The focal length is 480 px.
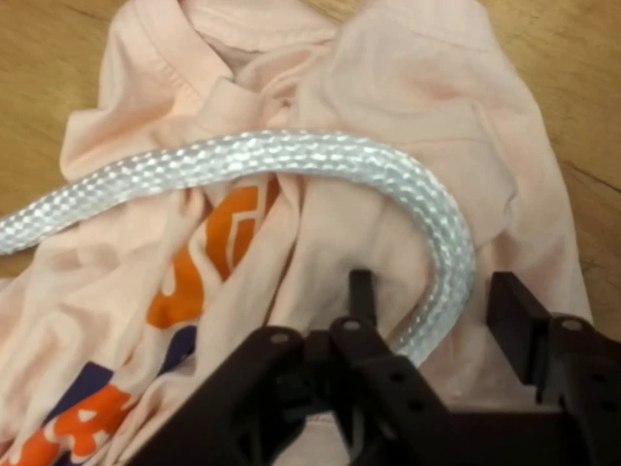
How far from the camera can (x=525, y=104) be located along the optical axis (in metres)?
0.162

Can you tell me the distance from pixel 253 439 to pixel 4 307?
0.395 ft

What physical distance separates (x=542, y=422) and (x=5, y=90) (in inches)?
8.70

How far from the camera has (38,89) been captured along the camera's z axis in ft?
0.653

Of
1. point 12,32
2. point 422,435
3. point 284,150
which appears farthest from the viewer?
point 12,32

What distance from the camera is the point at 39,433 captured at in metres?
0.149

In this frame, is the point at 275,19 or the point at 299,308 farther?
the point at 275,19

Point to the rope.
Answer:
[254, 155]

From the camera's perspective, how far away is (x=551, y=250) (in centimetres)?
16.0

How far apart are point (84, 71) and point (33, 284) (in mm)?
86

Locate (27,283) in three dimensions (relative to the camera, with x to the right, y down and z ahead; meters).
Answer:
(-0.098, 0.017, 0.174)

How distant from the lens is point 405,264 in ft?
0.489

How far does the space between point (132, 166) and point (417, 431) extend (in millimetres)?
120

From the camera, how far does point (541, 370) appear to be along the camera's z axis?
125mm

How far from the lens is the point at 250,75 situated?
0.167m

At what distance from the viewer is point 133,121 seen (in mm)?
174

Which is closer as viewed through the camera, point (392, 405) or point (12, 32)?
point (392, 405)

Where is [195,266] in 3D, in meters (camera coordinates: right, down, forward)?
(-0.035, 0.010, 0.150)
